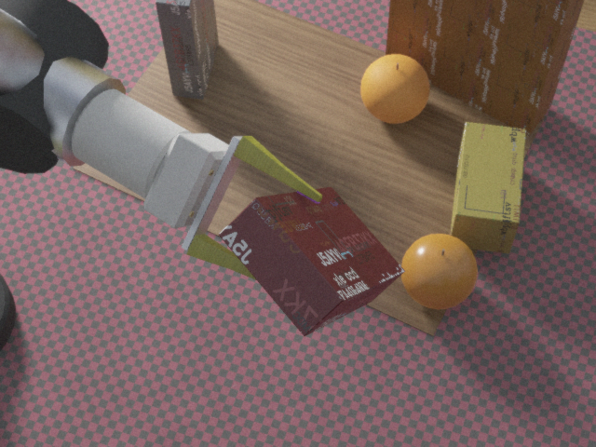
**How far is point column 104, row 441 from where the picture was taken? Roughly is fine. Write numbers in words.**
one hundred nine centimetres

**Out of point column 505, row 145 and the box at column 311, row 256, which one is the farther away?**
point column 505, row 145

**Work out how far point column 211, row 338 is from point column 384, row 70. Roughly is fine. Write numbers in words.**
thirty-six centimetres

**How distant is point column 104, row 441 from the box at column 311, row 256? Roughly is fine. Write numbers in words.**
forty-eight centimetres

**Point column 195, row 50 is how far from the camera? Roughly is fine. Write numbers in words.**
one hundred twenty-two centimetres

**Check whether the distance from the camera to point column 152, row 223 exceeds 95 centimetres. Write 1 for yes and 0 for no.**
1

**What's the distance to point column 384, row 70 from the camera position? Roughly is fine. Write numbers in words.**
one hundred twenty-three centimetres

